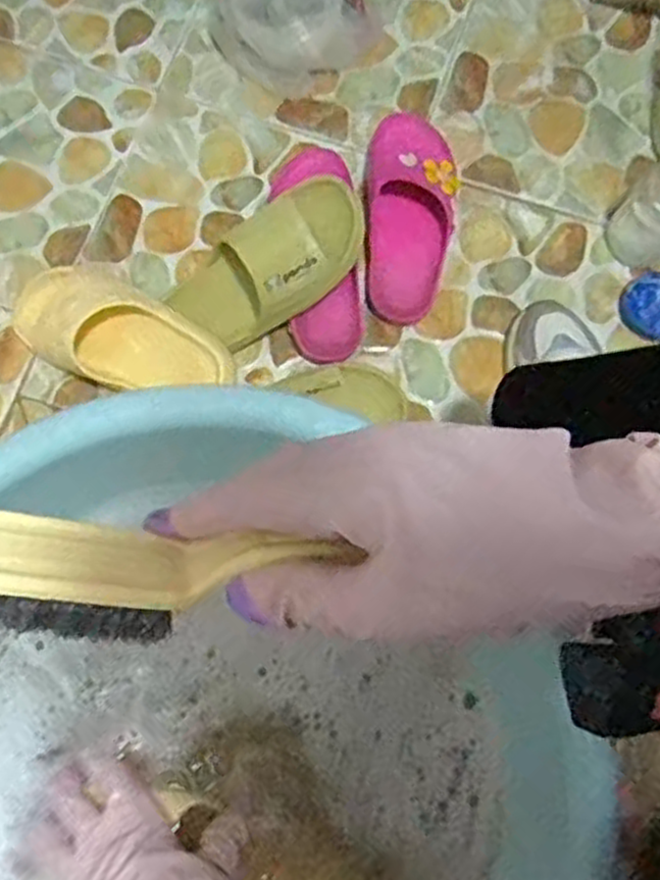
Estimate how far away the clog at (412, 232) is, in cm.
82.8
